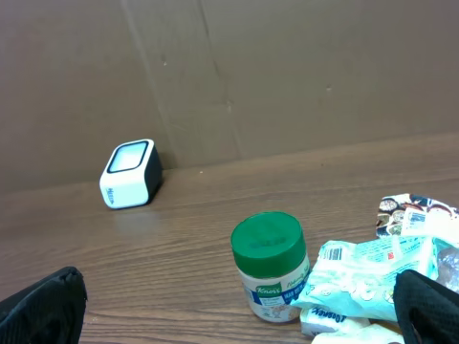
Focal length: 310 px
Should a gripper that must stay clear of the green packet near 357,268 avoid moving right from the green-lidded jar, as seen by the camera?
yes
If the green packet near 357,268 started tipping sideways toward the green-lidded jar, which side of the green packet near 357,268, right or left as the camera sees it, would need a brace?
left
